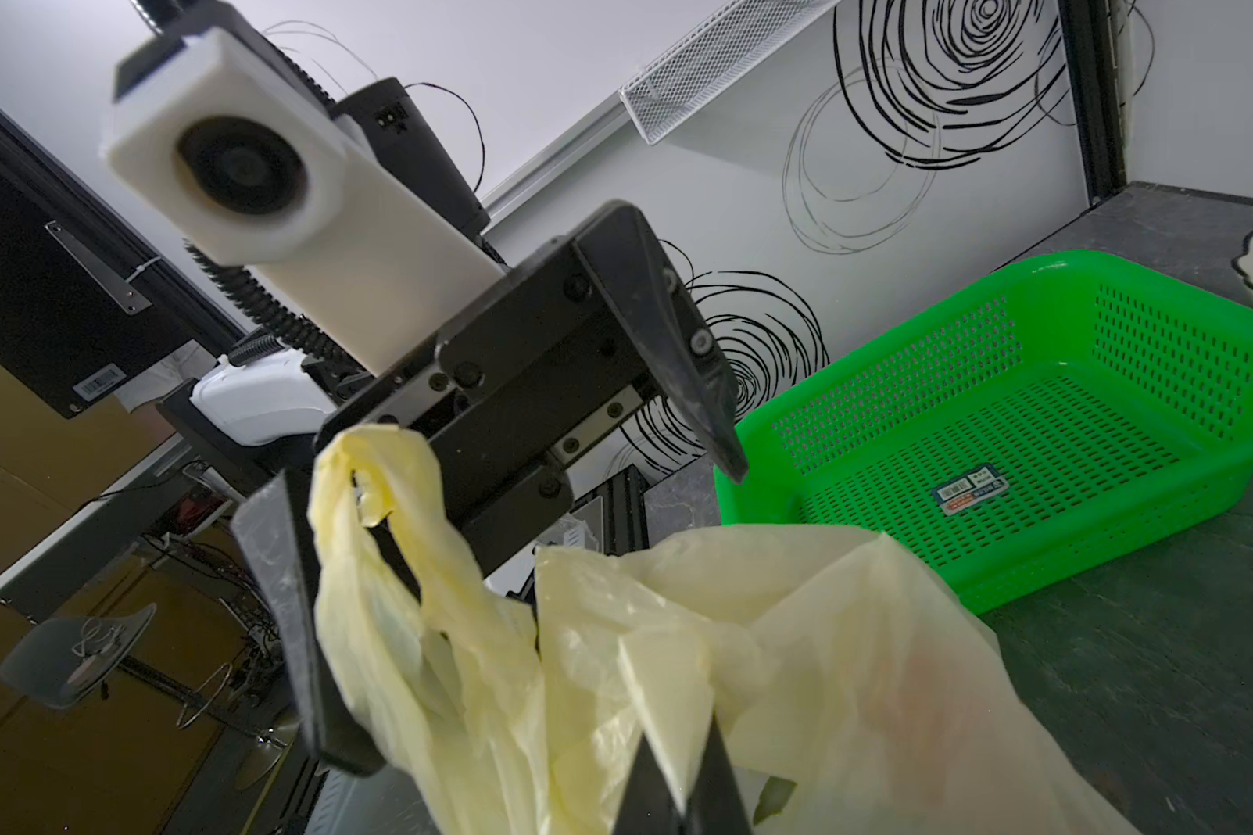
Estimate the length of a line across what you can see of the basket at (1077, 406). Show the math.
True size ≈ 25.4 cm
Edge pixels: (962, 290), (1084, 569)
Size in the image = √((1084 − 962)² + (569 − 290)²) = 305 px
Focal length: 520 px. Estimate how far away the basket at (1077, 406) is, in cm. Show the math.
Distance from the camera = focal length × true size ÷ size in the image = 520 × 25.4 ÷ 305 = 43.3 cm
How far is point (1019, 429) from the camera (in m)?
0.472
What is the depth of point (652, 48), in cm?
55.9
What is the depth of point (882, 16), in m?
0.580
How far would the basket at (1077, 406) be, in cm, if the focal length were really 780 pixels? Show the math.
Distance from the camera = focal length × true size ÷ size in the image = 780 × 25.4 ÷ 305 = 65.0 cm
